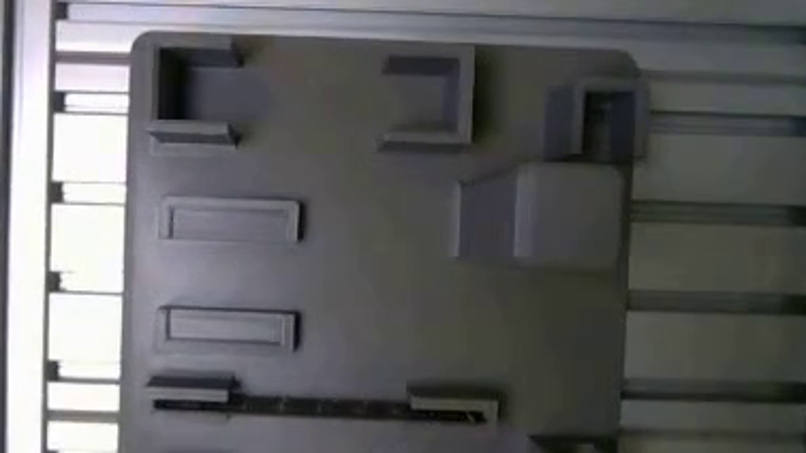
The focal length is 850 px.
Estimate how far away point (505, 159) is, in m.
0.360
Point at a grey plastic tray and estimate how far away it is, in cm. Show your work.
Location: (373, 278)
Edge pixels: (128, 267), (625, 293)
Span in the image = √((625 − 128)² + (293 − 267)²) = 498 px
Actual span ≈ 21.4 cm
Depth = focal length × actual span / span in the image = 850 × 21.4 / 498 = 36.5 cm
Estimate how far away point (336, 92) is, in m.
0.359
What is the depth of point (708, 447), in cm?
37.3
